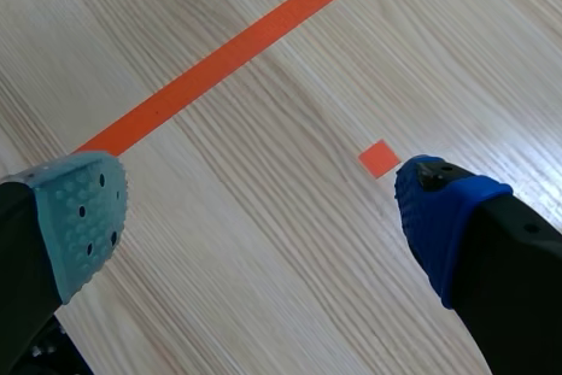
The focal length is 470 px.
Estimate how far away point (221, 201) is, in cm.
29.4
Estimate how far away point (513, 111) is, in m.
0.312
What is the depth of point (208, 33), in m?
0.324
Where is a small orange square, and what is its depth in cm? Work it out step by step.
Pixel: (379, 159)
Edge pixels: (367, 168), (391, 149)
Size in the image = √((391 - 367)² + (168 - 149)²) = 31 px
Physical size ≈ 2.0 cm
Distance from the camera = focal length × physical size / size in the image = 470 × 2.0 / 31 = 30.3 cm
